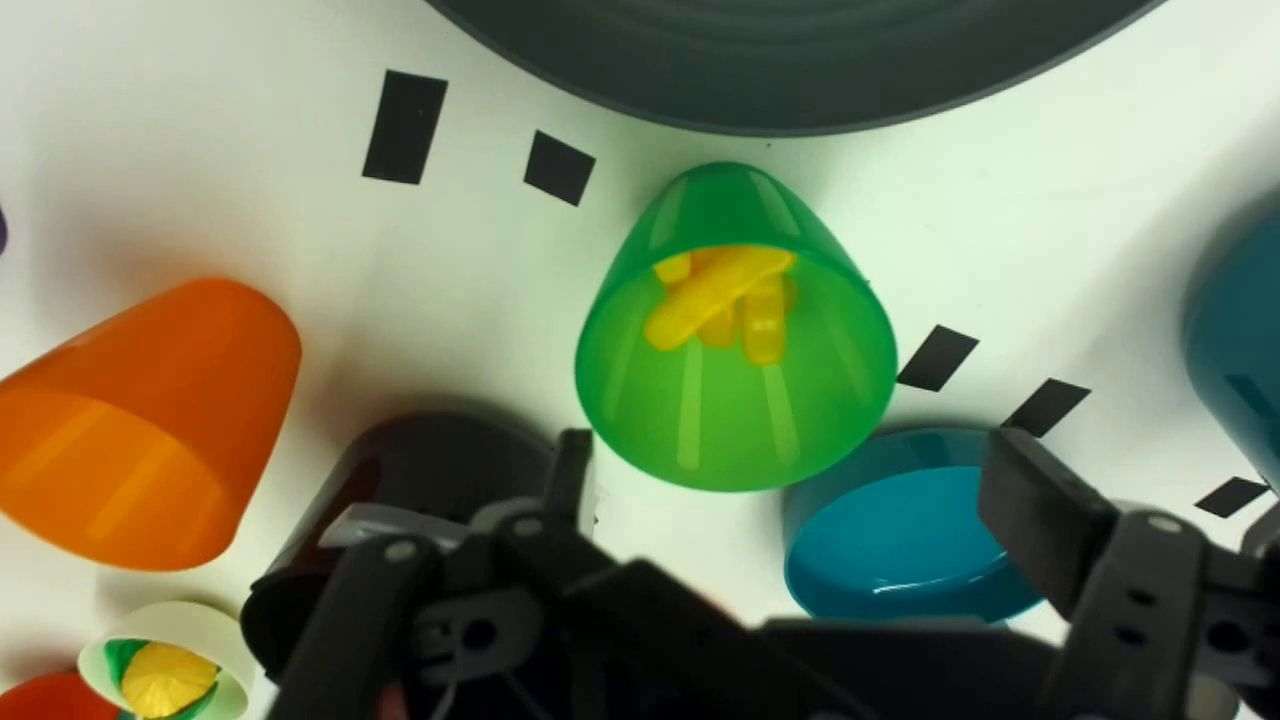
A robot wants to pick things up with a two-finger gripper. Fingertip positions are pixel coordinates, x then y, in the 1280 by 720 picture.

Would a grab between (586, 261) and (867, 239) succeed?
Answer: Yes

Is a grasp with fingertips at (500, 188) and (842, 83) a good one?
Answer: No

